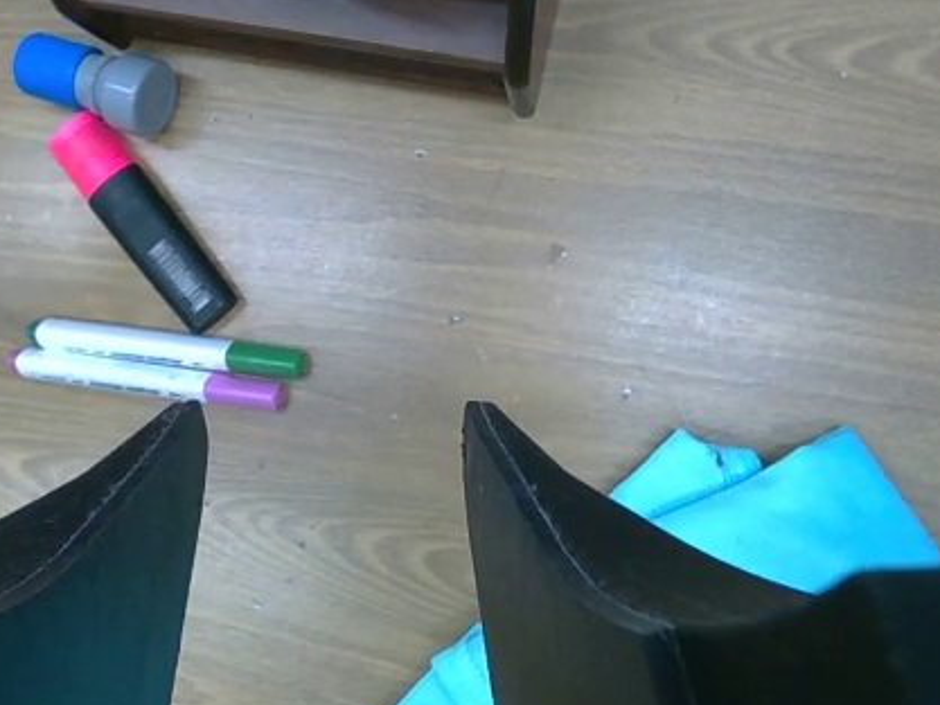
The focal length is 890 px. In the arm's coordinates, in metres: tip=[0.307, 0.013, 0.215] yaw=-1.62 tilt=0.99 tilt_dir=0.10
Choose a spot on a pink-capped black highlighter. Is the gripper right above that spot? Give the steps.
Pink-capped black highlighter: at (93, 154)
Where the gripper would land: (469, 404)
Offset right in the image ≈ -0.152 m
Offset up in the image ≈ 0.106 m
Image right, in the arm's axes = (cos(yaw), sin(yaw)) = (cos(-1.62), sin(-1.62)) = (-0.049, -0.999)
Image up, in the arm's axes = (-sin(yaw), cos(yaw)) = (0.999, -0.049)
Move = offset right * image right + offset up * image up = -0.152 * (-0.049, -0.999) + 0.106 * (0.999, -0.049) = (0.113, 0.147) m
New position = tip + move = (0.307, 0.013) + (0.113, 0.147) = (0.420, 0.160) m
Length of the move = sqrt(0.113^2 + 0.147^2) = 0.185 m
Lined up (within 0.02 m)? 0.185 >= 0.02, so no
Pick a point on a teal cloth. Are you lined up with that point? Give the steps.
Teal cloth: at (819, 516)
Where the gripper would land: (469, 404)
Offset right in the image ≈ 0.119 m
Offset up in the image ≈ -0.037 m
Image right, in the arm's axes = (cos(yaw), sin(yaw)) = (cos(-1.62), sin(-1.62)) = (-0.049, -0.999)
Image up, in the arm's axes = (-sin(yaw), cos(yaw)) = (0.999, -0.049)
Move = offset right * image right + offset up * image up = 0.119 * (-0.049, -0.999) + (-0.037) * (0.999, -0.049) = (-0.043, -0.117) m
New position = tip + move = (0.307, 0.013) + (-0.043, -0.117) = (0.264, -0.104) m
Length of the move = sqrt((-0.043)^2 + (-0.117)^2) = 0.125 m
Lined up (within 0.02 m)? 0.125 >= 0.02, so no
